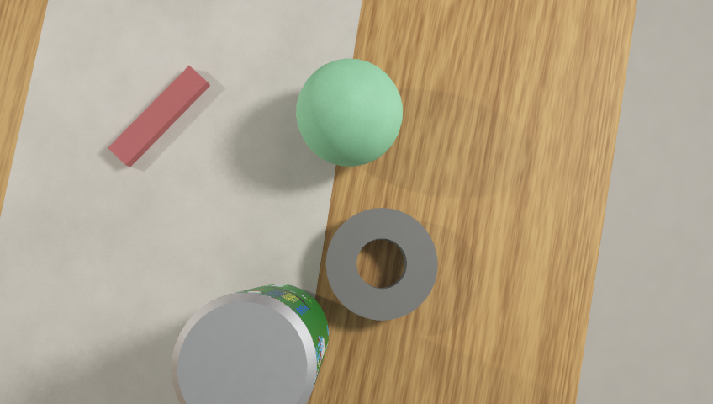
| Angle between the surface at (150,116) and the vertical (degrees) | 90 |
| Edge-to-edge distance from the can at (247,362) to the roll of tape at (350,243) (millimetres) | 13 |
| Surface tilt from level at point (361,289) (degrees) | 0 |
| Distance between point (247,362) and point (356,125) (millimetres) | 144 |
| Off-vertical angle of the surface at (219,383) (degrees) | 90 |
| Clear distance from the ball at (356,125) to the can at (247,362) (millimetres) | 81 |
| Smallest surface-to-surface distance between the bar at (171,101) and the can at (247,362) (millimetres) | 119 |
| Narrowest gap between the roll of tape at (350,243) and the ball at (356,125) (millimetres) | 29 |
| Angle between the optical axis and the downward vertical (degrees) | 6 |
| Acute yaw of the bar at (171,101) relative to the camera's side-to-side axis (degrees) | 47 |
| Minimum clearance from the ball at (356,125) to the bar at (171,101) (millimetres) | 71 |
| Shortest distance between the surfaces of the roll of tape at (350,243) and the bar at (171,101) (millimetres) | 134 |
